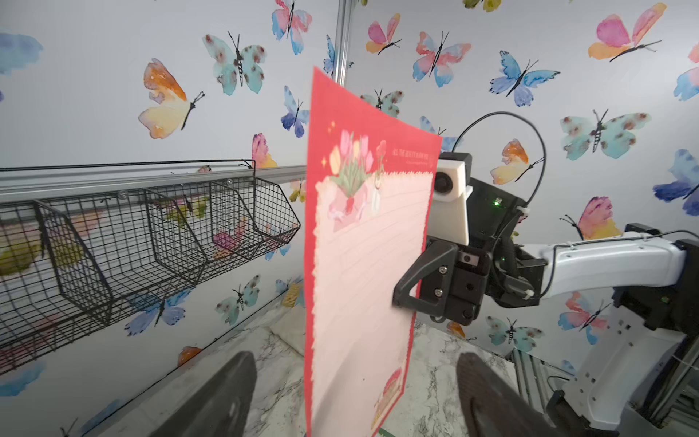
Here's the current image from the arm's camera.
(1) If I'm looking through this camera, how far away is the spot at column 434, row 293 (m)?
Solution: The camera is 0.213 metres from the spot at column 434, row 293.
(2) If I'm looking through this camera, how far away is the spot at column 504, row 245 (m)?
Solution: The camera is 0.284 metres from the spot at column 504, row 245.
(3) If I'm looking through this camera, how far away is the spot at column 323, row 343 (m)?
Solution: The camera is 0.105 metres from the spot at column 323, row 343.
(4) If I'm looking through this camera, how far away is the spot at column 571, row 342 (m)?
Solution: The camera is 0.713 metres from the spot at column 571, row 342.
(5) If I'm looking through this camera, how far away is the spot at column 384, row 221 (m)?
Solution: The camera is 0.137 metres from the spot at column 384, row 221.
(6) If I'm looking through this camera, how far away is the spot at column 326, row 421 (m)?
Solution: The camera is 0.122 metres from the spot at column 326, row 421.
